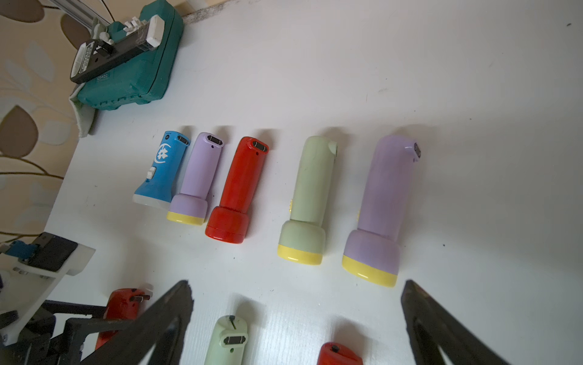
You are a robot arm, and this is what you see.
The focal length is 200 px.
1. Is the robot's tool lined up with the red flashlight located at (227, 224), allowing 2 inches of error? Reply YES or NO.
NO
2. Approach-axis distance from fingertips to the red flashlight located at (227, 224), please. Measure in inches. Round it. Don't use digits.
five inches
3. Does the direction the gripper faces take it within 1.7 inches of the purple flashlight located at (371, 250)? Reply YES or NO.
NO
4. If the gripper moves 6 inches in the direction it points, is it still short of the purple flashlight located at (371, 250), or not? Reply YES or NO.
NO
